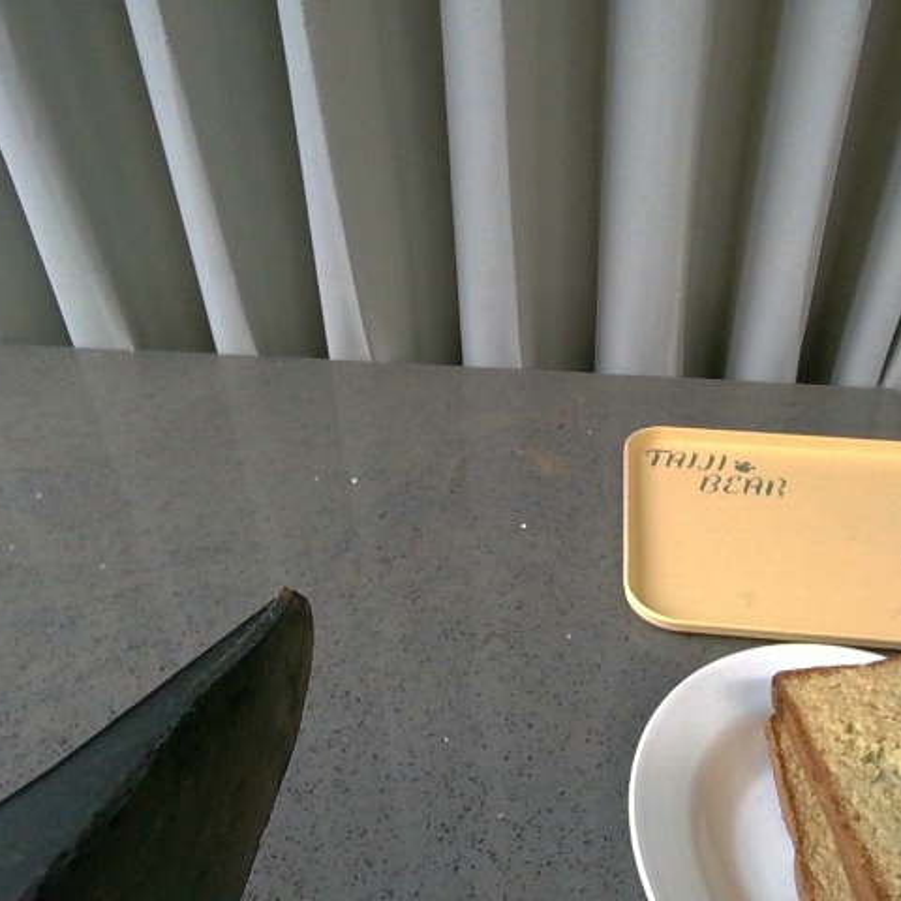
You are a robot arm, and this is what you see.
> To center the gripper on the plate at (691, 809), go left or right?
From what I can see, right.
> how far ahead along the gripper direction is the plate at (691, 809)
About 0.131 m.
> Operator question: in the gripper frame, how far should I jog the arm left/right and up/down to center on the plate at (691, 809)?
It's 0.059 m to the right and 0.230 m down in the gripper's frame.
